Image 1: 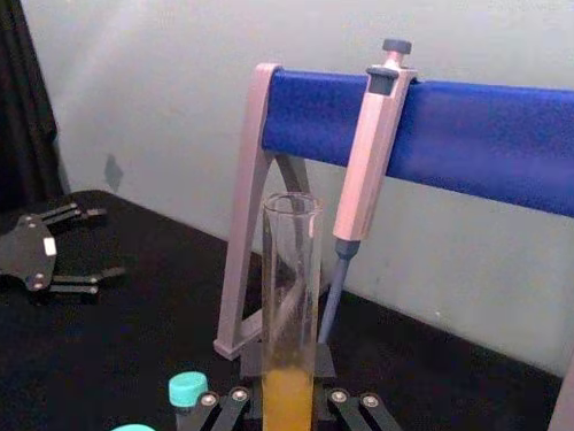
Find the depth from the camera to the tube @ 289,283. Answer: 0.120 metres
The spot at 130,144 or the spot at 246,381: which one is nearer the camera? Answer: the spot at 246,381
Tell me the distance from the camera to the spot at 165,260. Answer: 0.624 metres
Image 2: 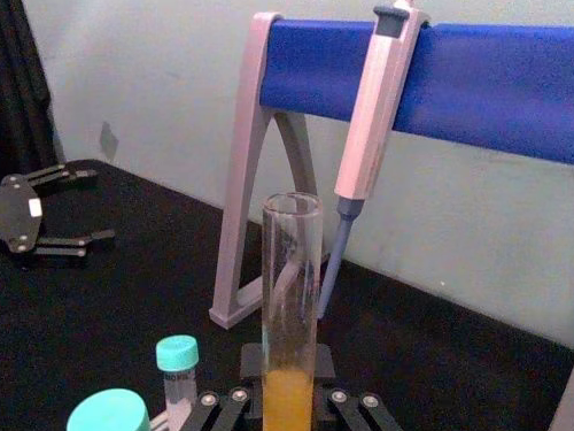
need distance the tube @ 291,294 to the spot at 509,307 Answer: 0.379 metres
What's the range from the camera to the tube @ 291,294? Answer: 0.122 metres
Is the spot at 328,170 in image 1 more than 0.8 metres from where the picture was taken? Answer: no
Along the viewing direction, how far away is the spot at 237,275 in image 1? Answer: 0.419 metres
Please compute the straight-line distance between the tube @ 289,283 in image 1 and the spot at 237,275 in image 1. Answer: 0.305 metres
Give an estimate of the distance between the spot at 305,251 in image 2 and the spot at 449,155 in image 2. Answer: 0.338 metres
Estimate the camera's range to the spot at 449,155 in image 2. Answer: 0.417 metres
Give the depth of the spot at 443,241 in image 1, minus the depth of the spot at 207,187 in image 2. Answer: -0.215 metres
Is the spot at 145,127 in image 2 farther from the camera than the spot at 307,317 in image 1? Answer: yes
